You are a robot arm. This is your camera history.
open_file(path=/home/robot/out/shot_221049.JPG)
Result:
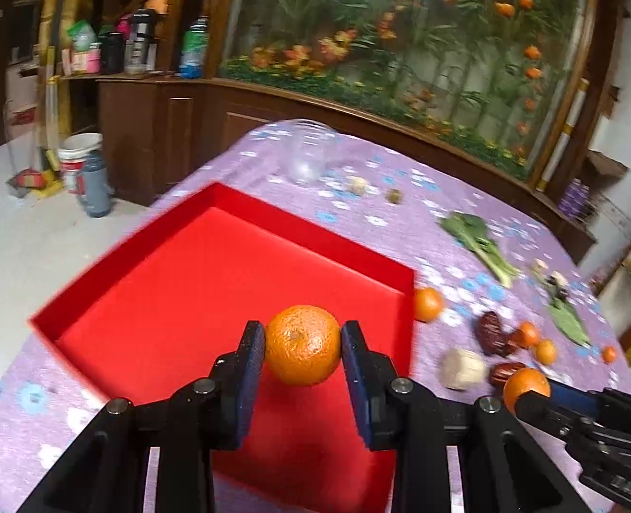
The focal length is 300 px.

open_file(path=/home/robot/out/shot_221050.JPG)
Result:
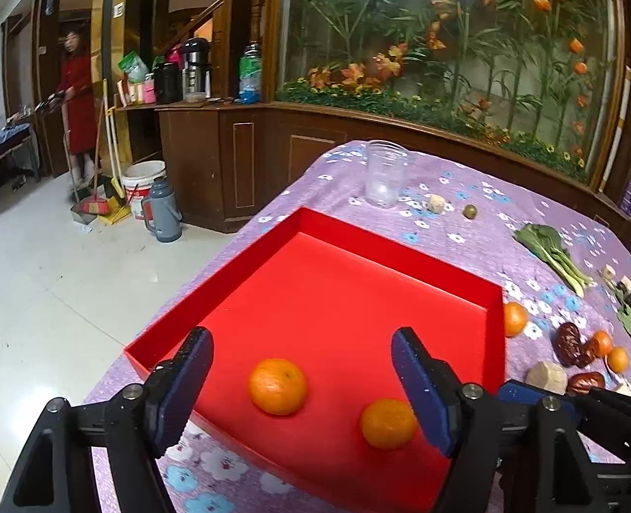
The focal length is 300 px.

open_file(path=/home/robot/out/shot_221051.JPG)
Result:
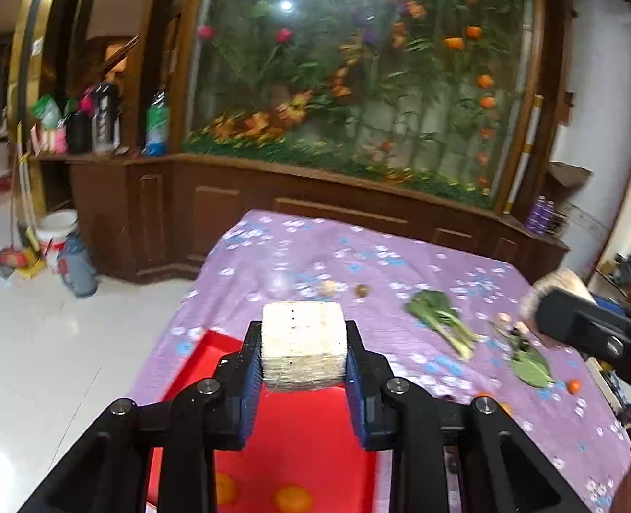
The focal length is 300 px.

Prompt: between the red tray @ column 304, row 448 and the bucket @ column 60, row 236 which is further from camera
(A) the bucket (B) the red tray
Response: A

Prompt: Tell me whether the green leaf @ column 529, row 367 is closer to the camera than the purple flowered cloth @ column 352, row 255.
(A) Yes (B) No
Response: A

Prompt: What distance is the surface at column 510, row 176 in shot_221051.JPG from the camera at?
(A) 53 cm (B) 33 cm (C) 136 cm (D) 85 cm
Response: C

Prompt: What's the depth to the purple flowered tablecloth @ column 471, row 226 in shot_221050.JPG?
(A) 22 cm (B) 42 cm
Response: B

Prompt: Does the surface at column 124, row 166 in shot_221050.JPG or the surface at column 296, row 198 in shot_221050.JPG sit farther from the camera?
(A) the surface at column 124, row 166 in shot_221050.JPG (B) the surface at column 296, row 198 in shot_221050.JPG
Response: A

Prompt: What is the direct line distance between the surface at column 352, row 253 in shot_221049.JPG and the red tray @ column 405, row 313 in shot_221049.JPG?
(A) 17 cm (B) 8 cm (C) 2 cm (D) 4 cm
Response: B

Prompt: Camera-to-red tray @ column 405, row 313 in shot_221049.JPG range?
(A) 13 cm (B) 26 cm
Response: B

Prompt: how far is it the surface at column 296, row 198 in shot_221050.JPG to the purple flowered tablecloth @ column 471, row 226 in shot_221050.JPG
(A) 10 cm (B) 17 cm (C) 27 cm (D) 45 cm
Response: C

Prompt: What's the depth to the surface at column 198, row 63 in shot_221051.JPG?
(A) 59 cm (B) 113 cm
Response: B

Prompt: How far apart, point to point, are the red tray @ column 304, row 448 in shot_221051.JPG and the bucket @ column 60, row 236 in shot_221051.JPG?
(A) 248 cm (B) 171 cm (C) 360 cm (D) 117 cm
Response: B

